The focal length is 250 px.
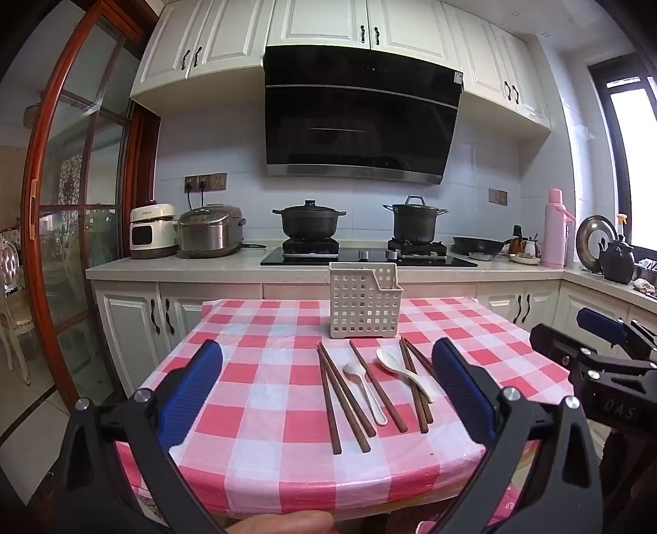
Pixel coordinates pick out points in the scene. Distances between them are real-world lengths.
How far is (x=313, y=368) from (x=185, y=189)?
1.271 meters

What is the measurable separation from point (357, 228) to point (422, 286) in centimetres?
62.5

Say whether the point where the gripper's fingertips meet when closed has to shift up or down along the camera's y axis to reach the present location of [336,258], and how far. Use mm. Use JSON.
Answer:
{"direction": "up", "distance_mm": 80}

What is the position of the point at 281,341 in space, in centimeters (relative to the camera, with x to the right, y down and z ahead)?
(-9.2, 14.4, 49.2)

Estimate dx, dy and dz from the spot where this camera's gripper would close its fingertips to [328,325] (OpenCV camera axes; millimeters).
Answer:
(2, 93, 445)

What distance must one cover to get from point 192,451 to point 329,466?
154mm

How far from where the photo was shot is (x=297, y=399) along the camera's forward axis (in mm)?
321

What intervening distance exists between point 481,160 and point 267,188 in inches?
51.71

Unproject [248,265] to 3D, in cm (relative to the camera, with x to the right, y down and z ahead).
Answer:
(-26.1, -1.7, 80.8)

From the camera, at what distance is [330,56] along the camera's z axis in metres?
0.775

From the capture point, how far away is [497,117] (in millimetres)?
1016

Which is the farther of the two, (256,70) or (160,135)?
(160,135)

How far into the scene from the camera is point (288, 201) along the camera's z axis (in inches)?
49.88

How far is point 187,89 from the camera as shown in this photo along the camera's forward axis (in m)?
0.858

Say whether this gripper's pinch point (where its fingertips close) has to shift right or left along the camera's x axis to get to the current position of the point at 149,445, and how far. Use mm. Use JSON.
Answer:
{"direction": "left", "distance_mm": 50}

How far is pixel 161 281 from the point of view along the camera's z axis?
714 millimetres

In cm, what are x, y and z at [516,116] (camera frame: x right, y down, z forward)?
(105.8, -85.9, 92.2)

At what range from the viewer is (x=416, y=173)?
1.176m

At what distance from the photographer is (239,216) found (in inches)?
42.08

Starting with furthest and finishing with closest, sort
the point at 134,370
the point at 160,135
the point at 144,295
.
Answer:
the point at 160,135, the point at 134,370, the point at 144,295

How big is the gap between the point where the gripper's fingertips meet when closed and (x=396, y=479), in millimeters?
199

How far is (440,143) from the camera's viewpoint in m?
1.057

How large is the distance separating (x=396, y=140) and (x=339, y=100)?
33.0cm

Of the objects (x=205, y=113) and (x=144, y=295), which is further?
(x=205, y=113)

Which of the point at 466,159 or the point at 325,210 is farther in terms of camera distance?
the point at 466,159

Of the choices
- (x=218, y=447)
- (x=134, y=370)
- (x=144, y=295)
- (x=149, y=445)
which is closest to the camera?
(x=149, y=445)

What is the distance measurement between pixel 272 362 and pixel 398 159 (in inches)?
42.97
